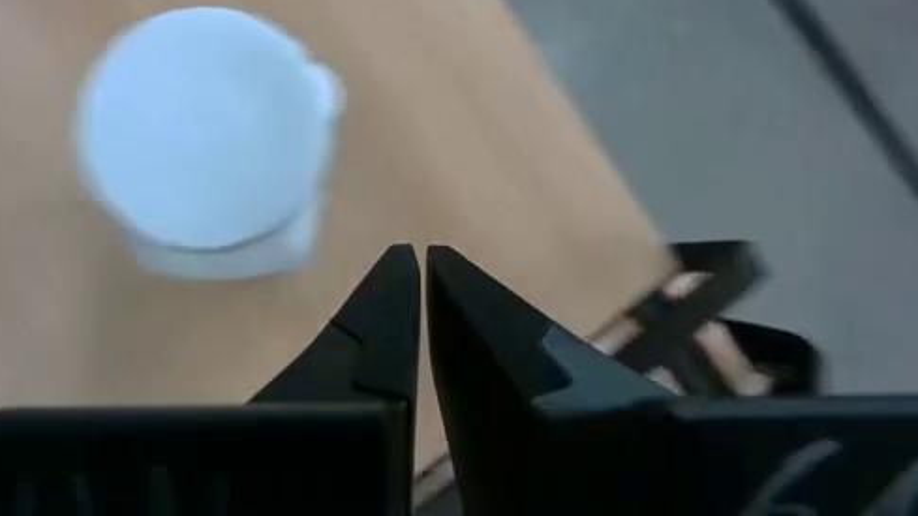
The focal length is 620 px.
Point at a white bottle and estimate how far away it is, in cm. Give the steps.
Pixel: (207, 149)
Endpoints: (76, 117), (328, 167)
Size in the image = sqrt((328 - 76)**2 + (167 - 117)**2) = 257 px
True size ~ 4.0 cm
Distance = focal length * true size / size in the image = 620 * 4.0 / 257 = 9.6 cm
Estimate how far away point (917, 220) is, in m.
1.338
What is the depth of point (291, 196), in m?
0.098
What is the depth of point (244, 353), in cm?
17.2
